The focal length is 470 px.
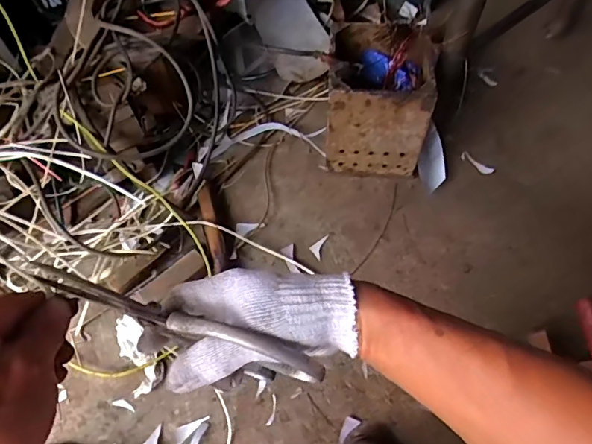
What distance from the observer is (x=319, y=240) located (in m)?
0.941

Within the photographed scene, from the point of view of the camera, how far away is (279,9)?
43.81 inches

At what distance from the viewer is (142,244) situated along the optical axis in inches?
35.79

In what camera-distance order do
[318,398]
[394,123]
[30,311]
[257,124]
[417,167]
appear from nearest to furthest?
[30,311] → [318,398] → [394,123] → [417,167] → [257,124]

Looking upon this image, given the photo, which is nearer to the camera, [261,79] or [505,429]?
[505,429]

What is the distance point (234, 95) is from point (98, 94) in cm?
30.1

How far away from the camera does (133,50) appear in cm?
88.5

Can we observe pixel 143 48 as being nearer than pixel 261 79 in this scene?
Yes

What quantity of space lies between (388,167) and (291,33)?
0.412 metres

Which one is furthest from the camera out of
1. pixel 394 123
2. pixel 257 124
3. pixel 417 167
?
pixel 257 124

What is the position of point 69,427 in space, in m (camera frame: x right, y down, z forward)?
(-0.373, 0.340, 0.774)

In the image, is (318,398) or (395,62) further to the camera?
(395,62)

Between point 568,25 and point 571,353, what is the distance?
89.7 cm

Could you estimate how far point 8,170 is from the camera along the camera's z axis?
0.905m

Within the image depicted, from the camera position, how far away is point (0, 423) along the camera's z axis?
22.3 cm

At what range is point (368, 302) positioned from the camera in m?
0.320

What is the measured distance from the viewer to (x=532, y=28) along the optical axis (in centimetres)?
111.3

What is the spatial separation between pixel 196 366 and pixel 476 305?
0.746 m

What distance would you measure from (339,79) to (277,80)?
12.46 inches

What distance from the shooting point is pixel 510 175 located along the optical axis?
0.955 m

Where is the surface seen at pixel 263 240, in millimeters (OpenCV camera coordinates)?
(-66, 37, 956)

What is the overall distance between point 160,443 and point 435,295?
55.2 centimetres

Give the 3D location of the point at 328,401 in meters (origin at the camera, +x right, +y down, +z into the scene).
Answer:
(0.054, 0.299, 0.780)
